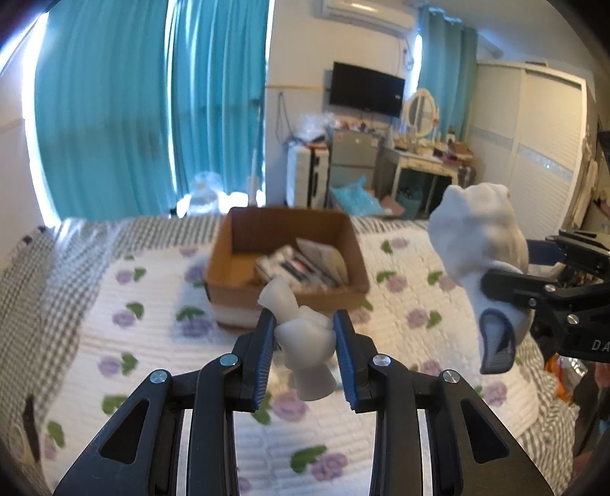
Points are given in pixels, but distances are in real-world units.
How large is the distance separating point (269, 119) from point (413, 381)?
2092 millimetres

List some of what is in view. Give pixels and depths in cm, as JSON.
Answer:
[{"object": "quilted bed", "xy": [152, 343], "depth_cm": 29.0}, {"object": "cardboard box", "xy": [286, 263], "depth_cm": 38.1}, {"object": "curtains", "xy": [152, 114], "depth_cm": 126.9}]

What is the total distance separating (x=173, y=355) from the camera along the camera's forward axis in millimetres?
288

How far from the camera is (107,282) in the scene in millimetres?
347

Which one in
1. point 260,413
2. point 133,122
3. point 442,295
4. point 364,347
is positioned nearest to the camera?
point 364,347

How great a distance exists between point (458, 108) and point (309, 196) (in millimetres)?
1906

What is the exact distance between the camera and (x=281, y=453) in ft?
0.668

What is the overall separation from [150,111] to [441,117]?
8.485 ft

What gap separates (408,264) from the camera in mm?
478

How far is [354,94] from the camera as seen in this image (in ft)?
5.286

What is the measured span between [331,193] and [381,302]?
55.09 inches

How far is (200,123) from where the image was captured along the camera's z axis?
1.676 metres

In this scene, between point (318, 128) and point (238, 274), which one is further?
point (318, 128)

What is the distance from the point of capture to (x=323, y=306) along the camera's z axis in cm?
29.0

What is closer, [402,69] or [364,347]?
[364,347]

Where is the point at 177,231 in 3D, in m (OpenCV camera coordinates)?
(-0.302, -0.063, 0.509)

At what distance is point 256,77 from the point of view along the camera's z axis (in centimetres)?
155.4

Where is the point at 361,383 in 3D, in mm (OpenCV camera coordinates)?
(20, 42, 69)
